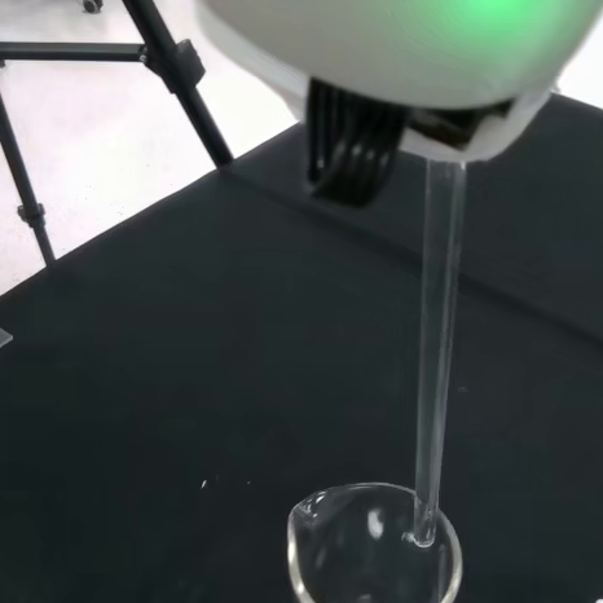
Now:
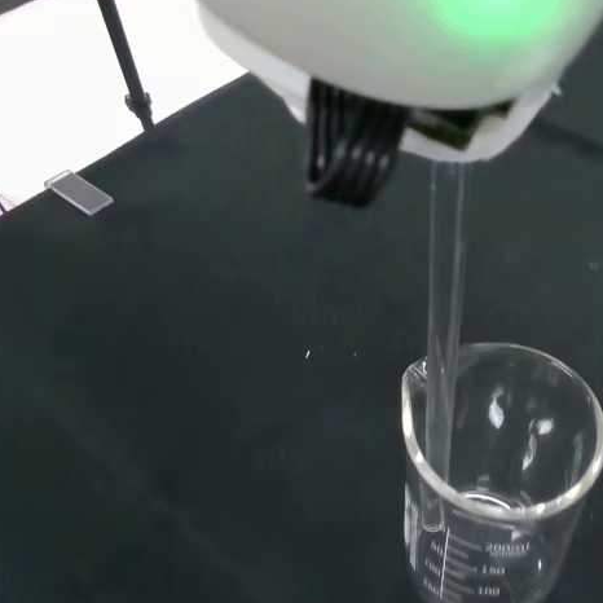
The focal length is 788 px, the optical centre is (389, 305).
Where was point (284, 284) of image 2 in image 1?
[181, 415]
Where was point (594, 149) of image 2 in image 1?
[461, 278]
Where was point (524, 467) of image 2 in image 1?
[400, 585]
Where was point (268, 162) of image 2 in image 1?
[165, 295]
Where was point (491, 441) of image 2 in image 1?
[367, 565]
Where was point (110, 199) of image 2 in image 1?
[10, 337]
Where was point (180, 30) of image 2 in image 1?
[72, 131]
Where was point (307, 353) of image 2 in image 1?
[203, 483]
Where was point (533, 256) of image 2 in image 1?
[409, 380]
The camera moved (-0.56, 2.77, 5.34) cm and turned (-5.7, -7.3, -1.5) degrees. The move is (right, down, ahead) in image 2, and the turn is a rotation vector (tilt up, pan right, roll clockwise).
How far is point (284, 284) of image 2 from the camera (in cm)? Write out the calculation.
Same point in image 1: (181, 415)
Lens distortion: small
Corrected for the turn = (181, 415) rotated by (5.7, 7.3, 1.5) degrees = (285, 330)
Shift in y = 330 − 284 = 46 px
Pixels from centre = 330 − 305 = 25 px
Depth = (focal length × move down − pixels from centre × move ahead) / shift = (788 × 2.77 − 25 × 5.34) / 46 = (2182.76 − 133.5) / 46 = 2049.26 / 46 = 44.5 cm
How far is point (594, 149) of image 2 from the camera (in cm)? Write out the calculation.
Same point in image 1: (461, 278)
Lens distortion: small
Corrected for the turn = (461, 278) rotated by (5.7, 7.3, 1.5) degrees = (567, 201)
Shift in y = 201 − 149 = 52 px
Pixels from centre = 201 − 305 = -104 px
Depth = (focal length × move down − pixels from centre × move ahead) / shift = (788 × 2.77 − (-104) × 5.34) / 52 = (2182.76 − (-555.36)) / 52 = 2738.12 / 52 = 52.7 cm
